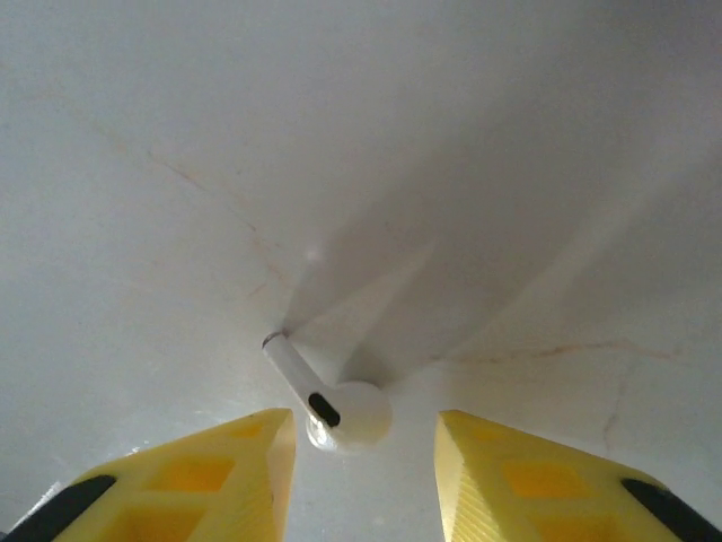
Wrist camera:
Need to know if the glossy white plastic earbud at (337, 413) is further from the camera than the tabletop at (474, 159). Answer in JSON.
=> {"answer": true}
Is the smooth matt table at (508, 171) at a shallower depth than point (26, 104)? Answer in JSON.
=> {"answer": true}
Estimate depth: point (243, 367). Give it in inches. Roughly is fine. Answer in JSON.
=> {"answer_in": 4}
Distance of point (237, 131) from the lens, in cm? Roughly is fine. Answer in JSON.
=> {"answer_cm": 8}
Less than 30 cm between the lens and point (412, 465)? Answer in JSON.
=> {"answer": true}
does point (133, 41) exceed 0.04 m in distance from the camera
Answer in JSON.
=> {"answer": true}
